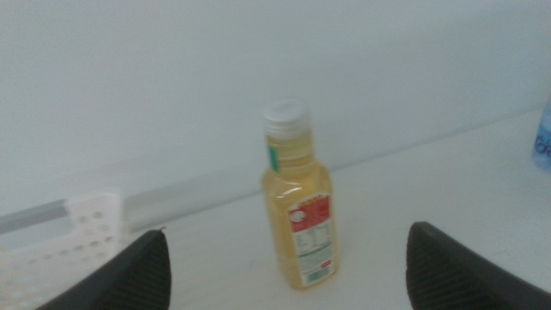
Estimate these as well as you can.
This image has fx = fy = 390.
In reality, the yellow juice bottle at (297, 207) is 61 millimeters wide.
